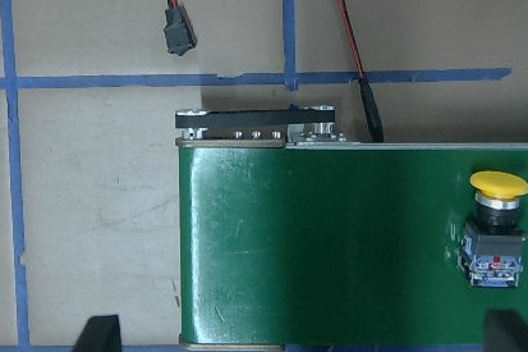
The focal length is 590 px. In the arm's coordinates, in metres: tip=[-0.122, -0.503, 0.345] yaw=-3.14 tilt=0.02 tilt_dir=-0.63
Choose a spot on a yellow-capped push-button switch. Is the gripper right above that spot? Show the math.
Yellow-capped push-button switch: pixel (499, 186)
Spot straight below the gripper: (275, 155)
Offset right in the picture ≈ 0.158 m
Offset up in the picture ≈ -0.021 m
Picture right, in the arm's axes = (cos(yaw), sin(yaw)) = (cos(-3.14), sin(-3.14)) = (-1.000, -0.002)
Picture up, in the arm's axes = (-sin(yaw), cos(yaw)) = (0.002, -1.000)
Move = offset right × picture right + offset up × picture up = 0.158 × (-1.000, -0.002) + (-0.021) × (0.002, -1.000) = (-0.158, 0.021) m
Target = tip + move = (-0.122, -0.503) + (-0.158, 0.021) = (-0.280, -0.482) m
Length of the move = √((-0.158)² + 0.021²) = 0.159 m
Lined up (within 0.02 m)? 0.159 ≥ 0.02, so no
